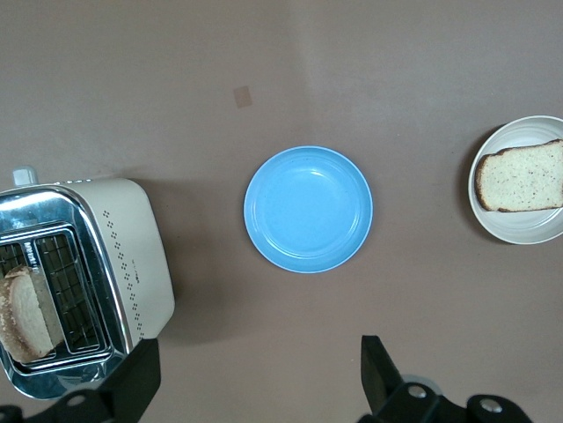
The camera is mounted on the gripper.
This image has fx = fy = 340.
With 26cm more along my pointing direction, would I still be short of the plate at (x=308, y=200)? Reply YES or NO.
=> YES
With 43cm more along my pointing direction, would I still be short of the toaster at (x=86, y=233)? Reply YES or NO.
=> NO
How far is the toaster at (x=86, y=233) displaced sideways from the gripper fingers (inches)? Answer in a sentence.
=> With respect to the gripper tips, the lateral displacement of the toaster at (x=86, y=233) is 8.1in left.
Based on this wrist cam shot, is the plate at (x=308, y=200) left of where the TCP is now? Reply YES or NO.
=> NO
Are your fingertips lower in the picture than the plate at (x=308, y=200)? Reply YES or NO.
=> YES.
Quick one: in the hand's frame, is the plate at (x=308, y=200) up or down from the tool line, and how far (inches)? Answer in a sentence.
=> The up/down move of the end effector in its own frame that lines it up with the plate at (x=308, y=200) is 2.0in up.
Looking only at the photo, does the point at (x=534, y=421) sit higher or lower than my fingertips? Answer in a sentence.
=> The point at (x=534, y=421) is lower in the photo.
